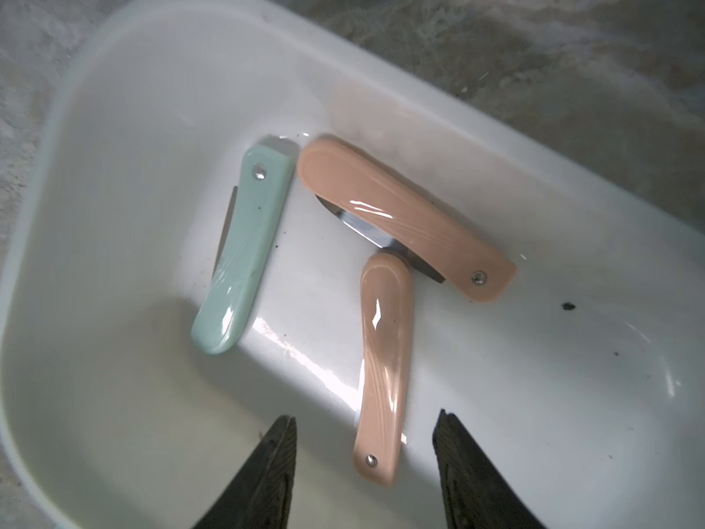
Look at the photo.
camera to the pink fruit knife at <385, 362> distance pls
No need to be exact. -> 5 inches
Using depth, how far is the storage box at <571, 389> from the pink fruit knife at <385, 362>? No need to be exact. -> 3 inches
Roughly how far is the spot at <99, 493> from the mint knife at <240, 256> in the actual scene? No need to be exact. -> 4 inches
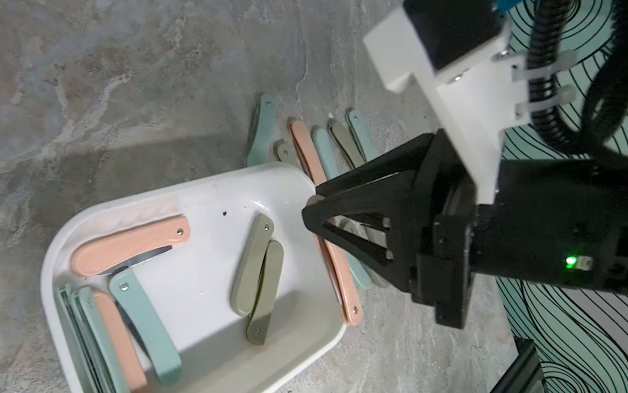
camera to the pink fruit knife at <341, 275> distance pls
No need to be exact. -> 14 inches
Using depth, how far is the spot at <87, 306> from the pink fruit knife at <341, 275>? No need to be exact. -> 9 inches
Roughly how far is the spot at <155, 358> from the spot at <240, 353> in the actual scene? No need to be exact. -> 3 inches
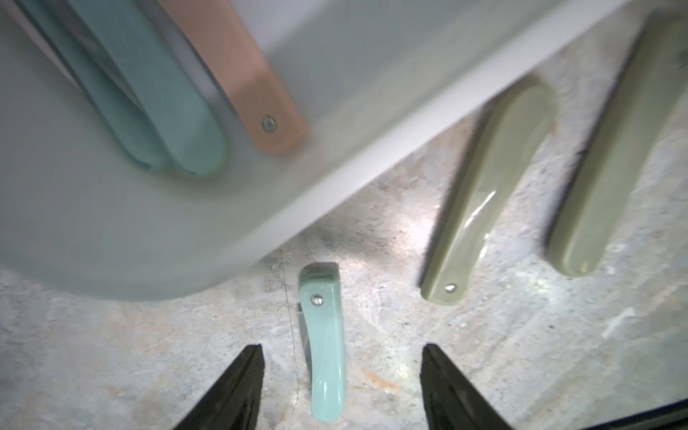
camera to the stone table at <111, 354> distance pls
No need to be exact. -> 6 inches
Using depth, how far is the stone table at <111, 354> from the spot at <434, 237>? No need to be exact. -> 8 inches
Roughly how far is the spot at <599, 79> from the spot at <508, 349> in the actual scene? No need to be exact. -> 5 inches
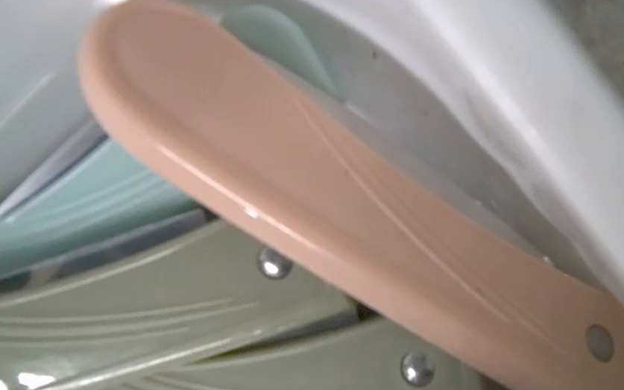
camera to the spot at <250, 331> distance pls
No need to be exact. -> 4 inches
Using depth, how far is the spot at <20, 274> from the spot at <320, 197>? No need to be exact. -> 2 inches
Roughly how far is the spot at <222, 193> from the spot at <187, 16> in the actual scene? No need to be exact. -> 1 inch
